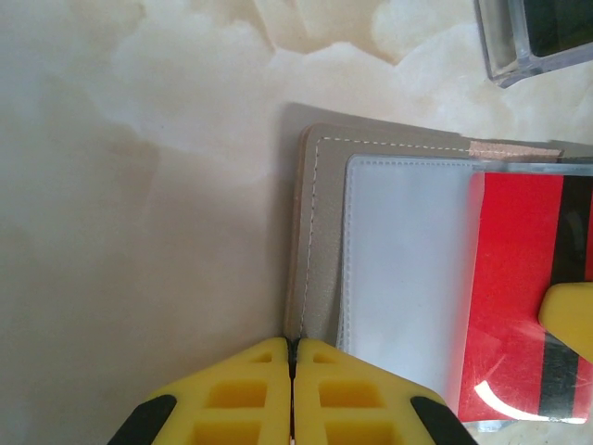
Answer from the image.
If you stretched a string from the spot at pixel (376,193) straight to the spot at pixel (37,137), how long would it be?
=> 76 mm
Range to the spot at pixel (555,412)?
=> 130 mm
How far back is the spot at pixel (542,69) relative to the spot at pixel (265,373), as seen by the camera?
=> 32 mm
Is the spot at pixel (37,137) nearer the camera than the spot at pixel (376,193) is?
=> Yep
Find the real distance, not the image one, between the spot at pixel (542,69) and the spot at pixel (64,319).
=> 138 mm
